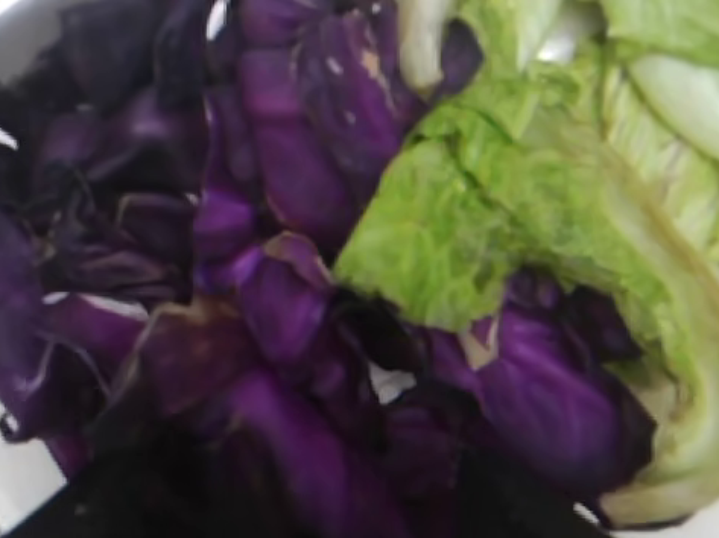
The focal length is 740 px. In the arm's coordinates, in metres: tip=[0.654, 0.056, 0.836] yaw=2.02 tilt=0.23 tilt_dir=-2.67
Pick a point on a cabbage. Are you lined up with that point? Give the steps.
Cabbage: pixel (265, 382)
Spot straight below the gripper: (301, 494)
Gap right in the picture ≈ -0.006 m
Gap up in the picture ≈ 0.018 m
Picture right, in the arm's axes = (cos(yaw), sin(yaw)) = (cos(2.02), sin(2.02)) = (-0.434, 0.901)
Picture up, in the arm's axes = (-sin(yaw), cos(yaw)) = (-0.901, -0.434)
Move = gap right × picture right + gap up × picture up = -0.006 × (-0.434, 0.901) + 0.018 × (-0.901, -0.434) = (-0.014, -0.013) m
New position = tip + move = (0.654, 0.056) + (-0.014, -0.013) = (0.640, 0.043) m
Distance to move = √((-0.014)² + (-0.013)²) = 0.019 m
Lined up (within 0.02 m)? 0.019 < 0.02, so yes
